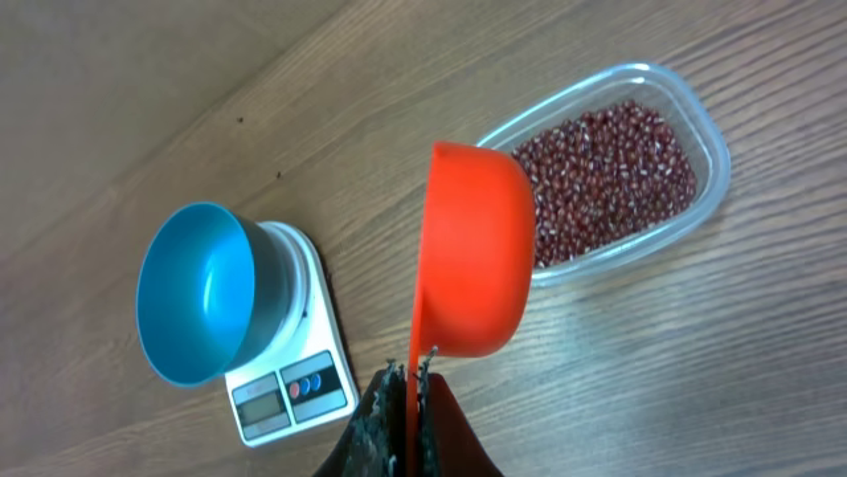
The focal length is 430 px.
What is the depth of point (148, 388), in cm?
55.6
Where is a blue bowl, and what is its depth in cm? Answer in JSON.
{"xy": [213, 297], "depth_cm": 46.3}
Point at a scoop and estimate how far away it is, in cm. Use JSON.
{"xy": [478, 229], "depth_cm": 9.1}
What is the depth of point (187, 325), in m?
0.448
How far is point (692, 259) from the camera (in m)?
0.304
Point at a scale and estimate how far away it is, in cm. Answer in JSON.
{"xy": [293, 391], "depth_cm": 42.4}
